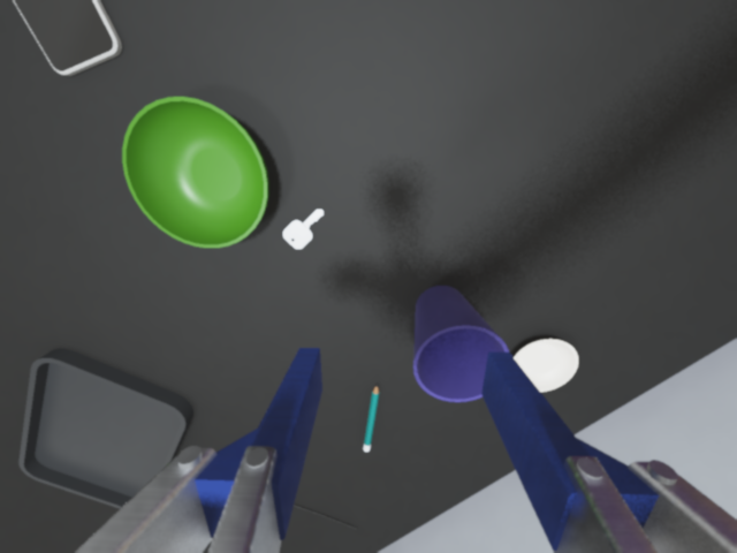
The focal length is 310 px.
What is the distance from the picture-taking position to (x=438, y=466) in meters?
0.469

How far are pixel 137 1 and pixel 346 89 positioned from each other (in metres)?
0.185

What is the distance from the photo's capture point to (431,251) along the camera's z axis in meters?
0.333

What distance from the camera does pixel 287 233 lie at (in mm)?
328

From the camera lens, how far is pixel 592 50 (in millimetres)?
257

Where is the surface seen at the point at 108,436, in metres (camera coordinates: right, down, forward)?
(-0.397, 0.244, 0.466)

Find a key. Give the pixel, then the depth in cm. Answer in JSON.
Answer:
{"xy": [301, 230], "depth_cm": 32.6}

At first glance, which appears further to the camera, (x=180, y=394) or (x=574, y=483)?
(x=180, y=394)

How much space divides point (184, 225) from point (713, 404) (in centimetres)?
64.5

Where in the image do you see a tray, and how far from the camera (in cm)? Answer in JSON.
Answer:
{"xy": [98, 427], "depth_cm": 46.0}

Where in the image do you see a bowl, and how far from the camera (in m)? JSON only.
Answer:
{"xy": [195, 172], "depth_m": 0.305}

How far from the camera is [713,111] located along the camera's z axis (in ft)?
0.890

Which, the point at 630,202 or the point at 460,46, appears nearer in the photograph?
the point at 460,46

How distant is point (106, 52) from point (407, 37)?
0.260 meters

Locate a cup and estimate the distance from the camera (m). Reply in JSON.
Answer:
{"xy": [451, 351], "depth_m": 0.331}

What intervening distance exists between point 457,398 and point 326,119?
28.6 cm

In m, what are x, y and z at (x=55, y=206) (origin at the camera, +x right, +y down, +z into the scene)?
(-0.338, -0.075, 0.329)

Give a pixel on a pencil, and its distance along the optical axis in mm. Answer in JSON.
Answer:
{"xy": [371, 418], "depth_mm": 423}

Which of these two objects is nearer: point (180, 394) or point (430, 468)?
point (180, 394)

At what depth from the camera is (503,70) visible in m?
0.265

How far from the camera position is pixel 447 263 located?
338mm

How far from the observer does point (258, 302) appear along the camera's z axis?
367 millimetres
